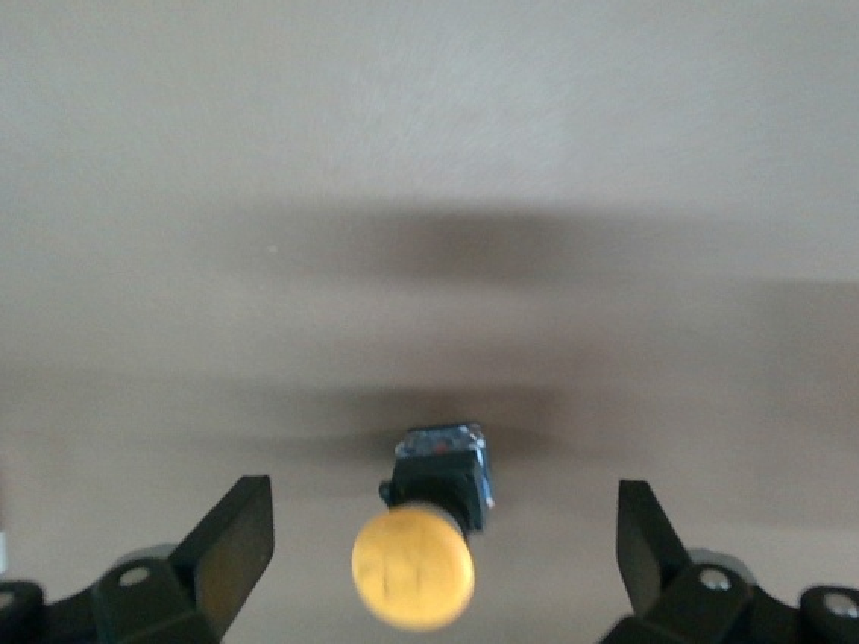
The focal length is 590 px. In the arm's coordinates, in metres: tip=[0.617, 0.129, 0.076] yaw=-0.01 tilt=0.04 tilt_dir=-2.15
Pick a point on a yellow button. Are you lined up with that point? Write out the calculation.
Yellow button: pixel (419, 553)
Spot straight below the gripper: (466, 394)
Error right in the image ~ -0.011 m
Error up in the image ~ -0.023 m
Image right, in the arm's axes = (cos(yaw), sin(yaw)) = (cos(-0.01), sin(-0.01)) = (1.000, -0.010)
Image up, in the arm's axes = (-sin(yaw), cos(yaw)) = (0.010, 1.000)
Move = error right * image right + error up * image up = -0.011 * (1.000, -0.010) + (-0.023) * (0.010, 1.000) = (-0.011, -0.023) m
Goal = tip + move = (0.617, 0.129) + (-0.011, -0.023) = (0.606, 0.106) m
Length of the move = sqrt((-0.011)**2 + (-0.023)**2) = 0.025 m
Lined up (within 0.02 m)? 0.025 >= 0.02, so no
